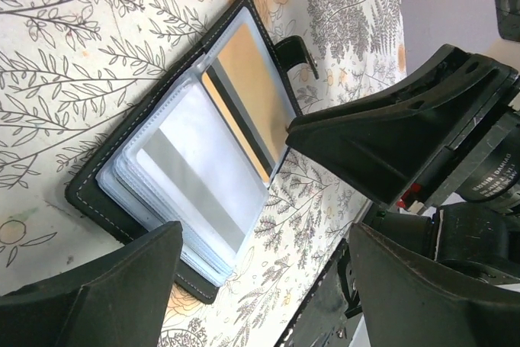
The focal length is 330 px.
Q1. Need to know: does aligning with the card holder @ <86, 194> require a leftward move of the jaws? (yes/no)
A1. yes

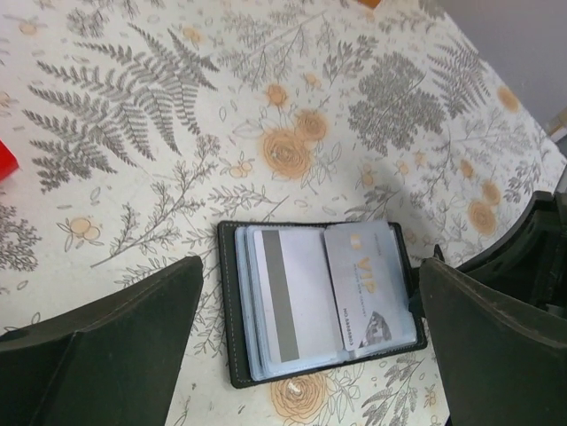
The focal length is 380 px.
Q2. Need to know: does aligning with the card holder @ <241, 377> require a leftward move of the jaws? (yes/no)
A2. yes

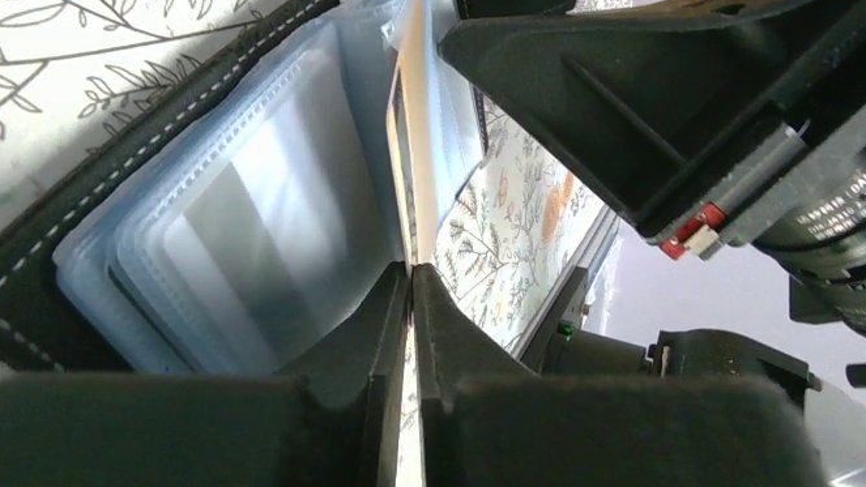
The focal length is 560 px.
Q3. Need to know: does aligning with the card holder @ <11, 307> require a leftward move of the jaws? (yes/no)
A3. yes

